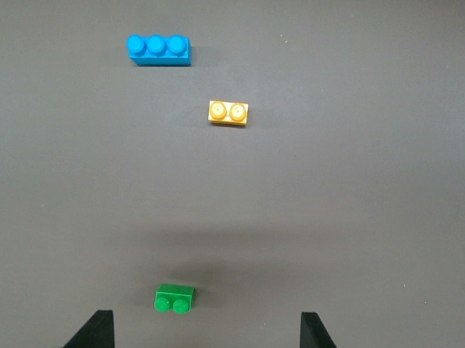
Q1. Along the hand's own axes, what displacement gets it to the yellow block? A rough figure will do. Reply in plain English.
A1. The TCP reaches the yellow block after a tool-frame translation of 0 inches to the right, 7 inches up and 14 inches forward.

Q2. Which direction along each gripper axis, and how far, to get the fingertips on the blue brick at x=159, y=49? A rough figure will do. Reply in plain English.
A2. The TCP reaches the blue brick at x=159, y=49 after a tool-frame translation of 4 inches to the left, 10 inches up and 13 inches forward.

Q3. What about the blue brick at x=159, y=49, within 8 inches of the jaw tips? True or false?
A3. False

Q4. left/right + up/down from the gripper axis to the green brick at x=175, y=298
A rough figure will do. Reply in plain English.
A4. To center the green brick at x=175, y=298 on the tool axis, the gripper moves 3 inches to the left and 6 inches down.

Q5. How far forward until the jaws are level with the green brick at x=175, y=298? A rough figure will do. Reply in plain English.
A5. The green brick at x=175, y=298 lies ahead of the gripper tips, along the gripper axis, by 15 inches.

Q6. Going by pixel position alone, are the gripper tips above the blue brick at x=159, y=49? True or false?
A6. False.

